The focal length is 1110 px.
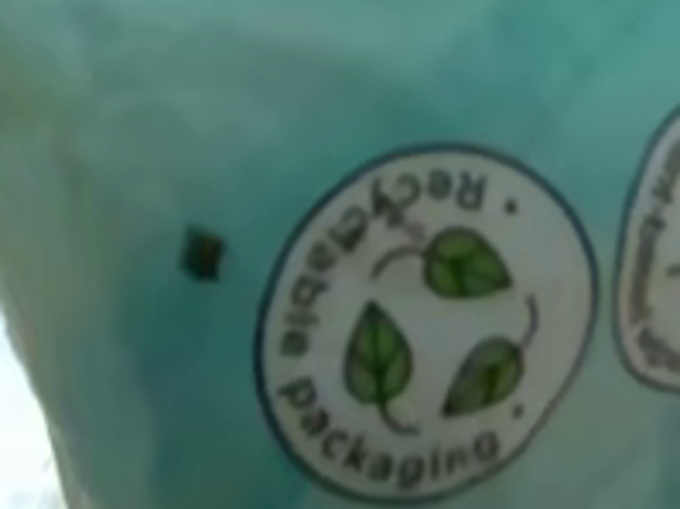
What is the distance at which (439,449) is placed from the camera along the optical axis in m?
0.065

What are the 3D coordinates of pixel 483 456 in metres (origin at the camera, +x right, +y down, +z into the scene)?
(0.008, 0.012, 0.066)

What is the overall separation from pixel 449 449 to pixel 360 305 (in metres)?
0.010

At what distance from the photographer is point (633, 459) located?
0.233ft

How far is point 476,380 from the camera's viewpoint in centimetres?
6.5

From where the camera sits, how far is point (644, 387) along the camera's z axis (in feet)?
0.230

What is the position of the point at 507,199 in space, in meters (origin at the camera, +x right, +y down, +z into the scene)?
(0.010, -0.003, 0.064)

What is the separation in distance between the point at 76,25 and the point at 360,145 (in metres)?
0.018

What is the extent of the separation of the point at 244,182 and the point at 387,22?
0.042 feet

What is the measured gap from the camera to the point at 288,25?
0.064 meters

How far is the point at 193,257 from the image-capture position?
0.062 meters

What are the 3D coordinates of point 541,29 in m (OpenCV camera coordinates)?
(0.012, -0.014, 0.066)

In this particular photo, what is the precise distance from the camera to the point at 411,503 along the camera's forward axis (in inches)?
2.57

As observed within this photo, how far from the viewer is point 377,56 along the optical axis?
64 mm

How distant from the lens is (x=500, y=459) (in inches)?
2.62
